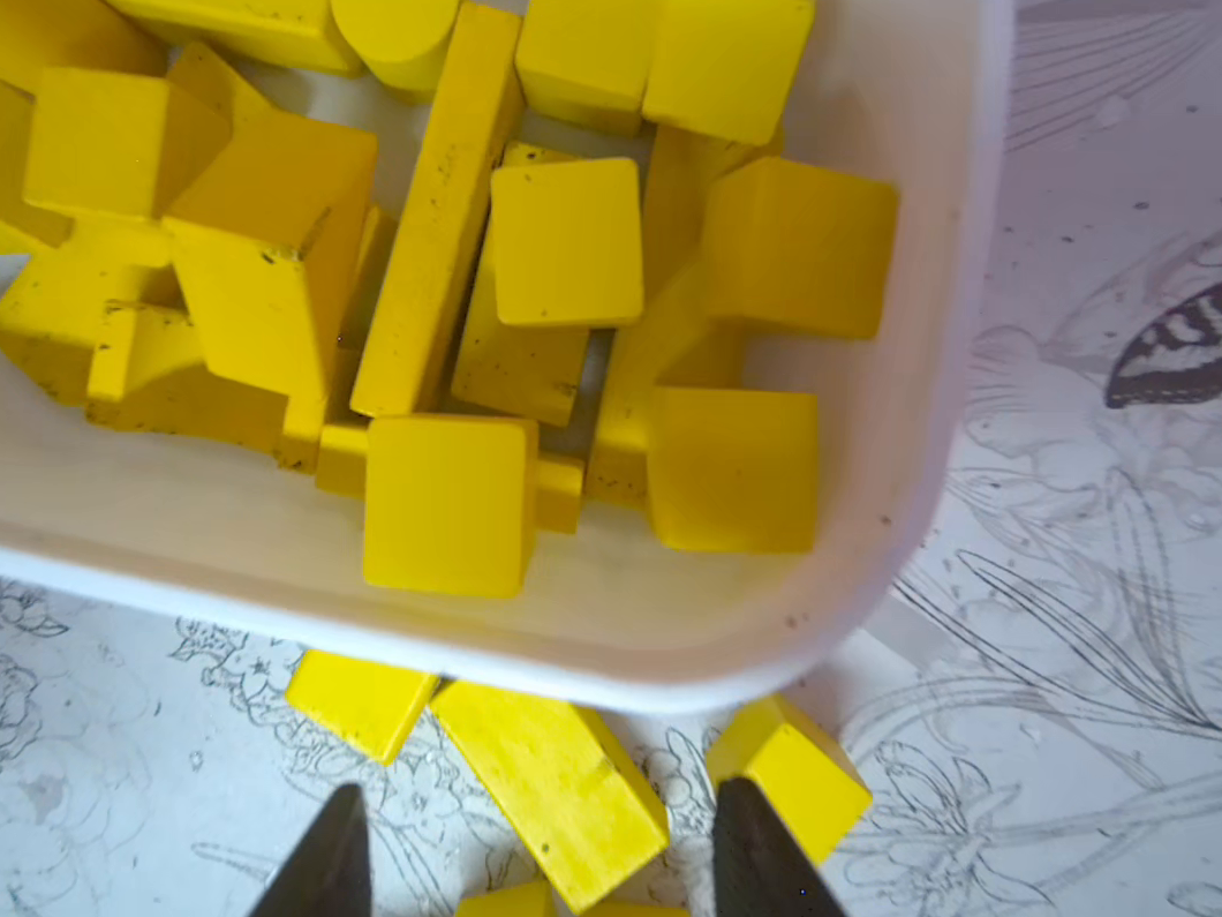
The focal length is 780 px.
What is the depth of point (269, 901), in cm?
7.5
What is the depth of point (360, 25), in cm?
17.6
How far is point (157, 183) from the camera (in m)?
0.166
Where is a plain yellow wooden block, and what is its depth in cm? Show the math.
Position in the image: (578, 801)
Edges: (500, 810), (609, 730)
Span in pixels = sqrt((609 - 500)**2 + (810 - 730)**2) = 135 px
Physical span ~ 3.2 cm
Distance = focal length * physical span / span in pixels = 780 * 3.2 / 135 = 18.5 cm
